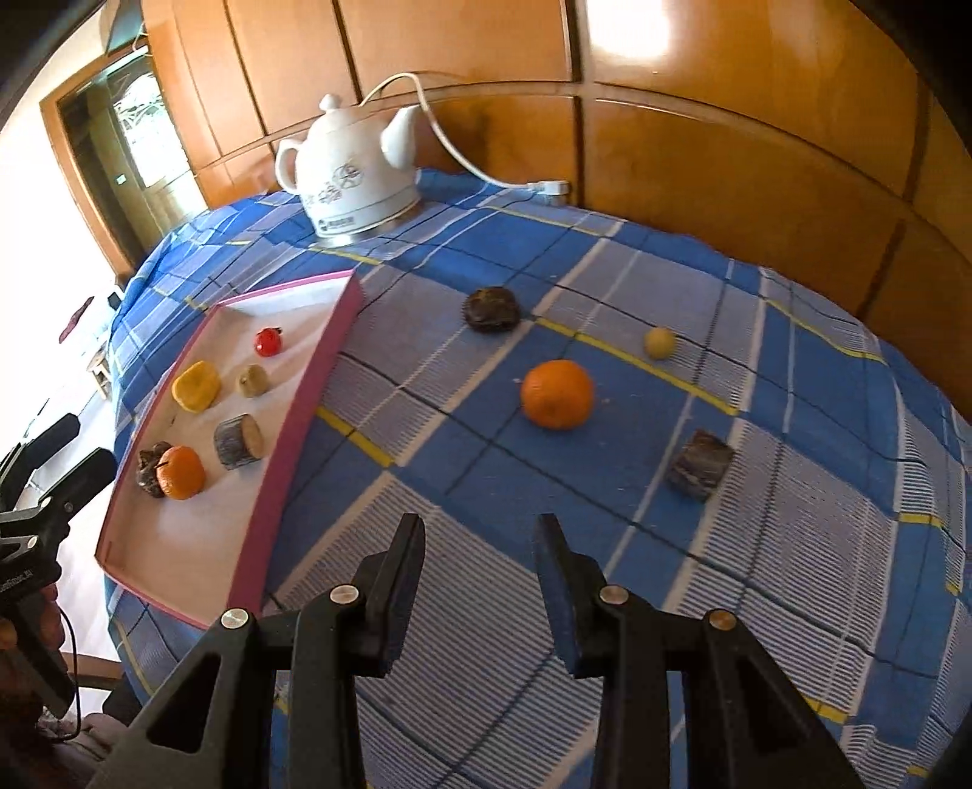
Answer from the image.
### In a coordinate system for this image where y increases upward, would the small red tomato seen at (268, 343) get a lower y value than the white kettle seen at (352, 179)?
yes

### Picture this frame reflected across its horizontal center line. On which side of the small red tomato seen at (268, 343), left or right, does the dark round fruit seen at (491, 308) land?
right

### If each half of the frame held a separate inventory, which half's inventory, right or left, would be missing the small red tomato seen at (268, 343)?
right

### In a horizontally flipped copy of this photo, which side of the white kettle seen at (352, 179) would the small orange fruit seen at (558, 390) be on: left or right?
left

